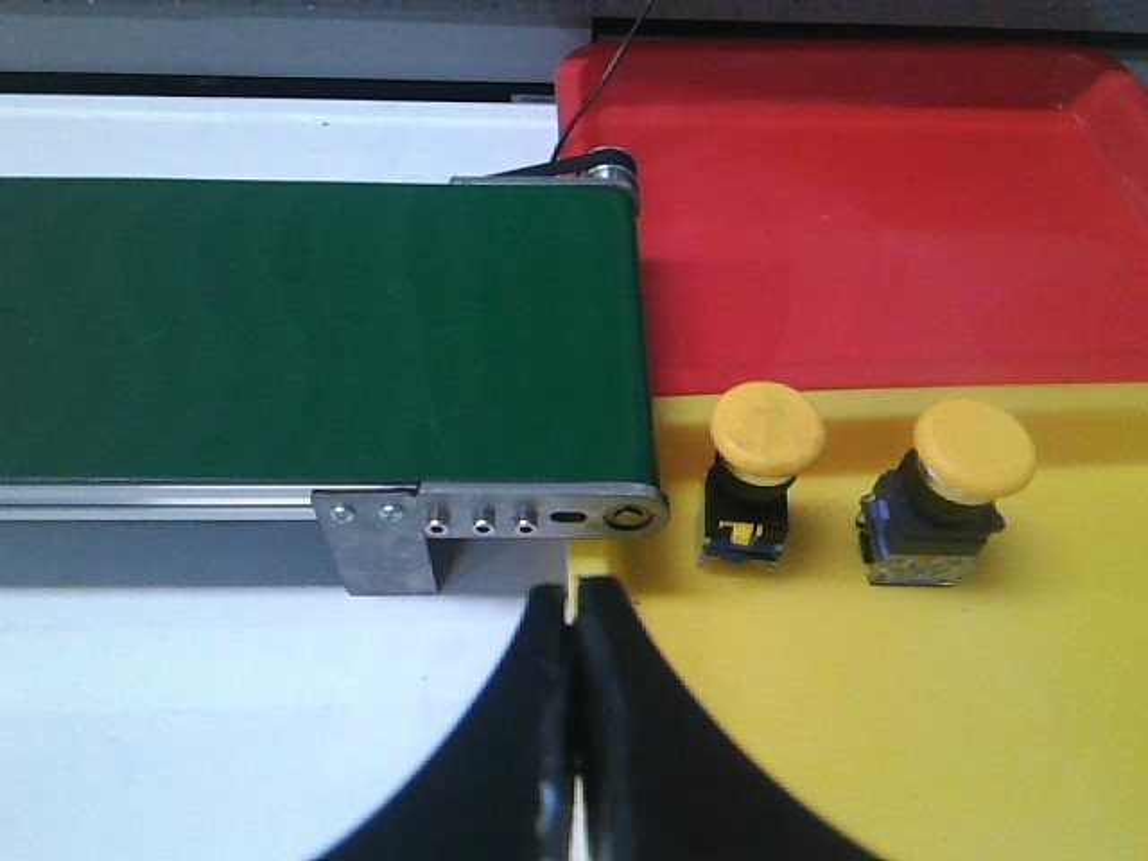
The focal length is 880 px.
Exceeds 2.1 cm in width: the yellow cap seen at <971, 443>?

yes

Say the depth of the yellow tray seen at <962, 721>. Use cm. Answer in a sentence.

The scene depth at the yellow tray seen at <962, 721> is 30.4 cm.

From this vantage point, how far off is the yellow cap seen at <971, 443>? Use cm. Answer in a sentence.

The yellow cap seen at <971, 443> sits 28.5 cm from the camera.

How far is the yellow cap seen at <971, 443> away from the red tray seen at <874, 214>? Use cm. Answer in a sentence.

Taking depth into account, the yellow cap seen at <971, 443> and the red tray seen at <874, 214> are 21.8 cm apart.

